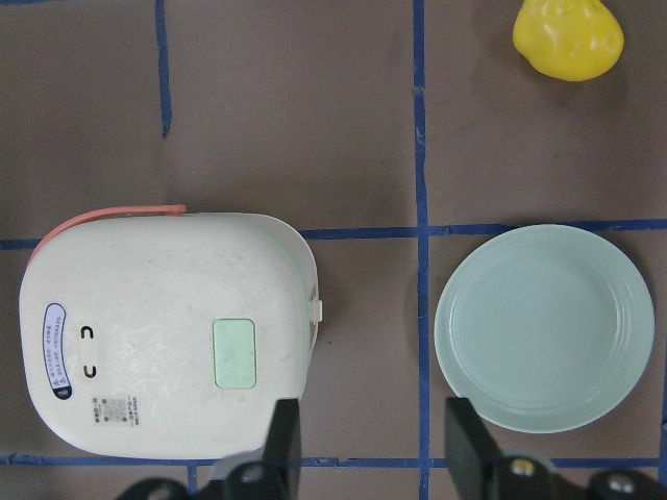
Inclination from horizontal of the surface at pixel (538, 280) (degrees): 2
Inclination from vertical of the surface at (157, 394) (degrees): 89
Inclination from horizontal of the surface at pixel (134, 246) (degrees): 22
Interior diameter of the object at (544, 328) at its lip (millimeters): 184
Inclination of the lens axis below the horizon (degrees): 81
